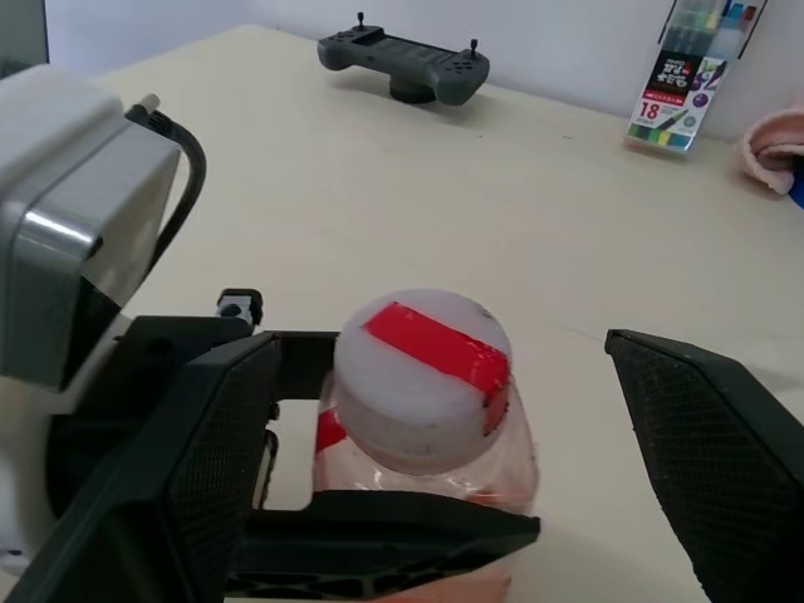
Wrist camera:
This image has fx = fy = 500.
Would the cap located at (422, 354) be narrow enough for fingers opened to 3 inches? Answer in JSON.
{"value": true}

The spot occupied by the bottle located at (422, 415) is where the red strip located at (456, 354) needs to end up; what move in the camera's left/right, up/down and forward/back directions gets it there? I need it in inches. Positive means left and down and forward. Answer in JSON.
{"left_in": 0.3, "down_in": 0.4, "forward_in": -0.2}

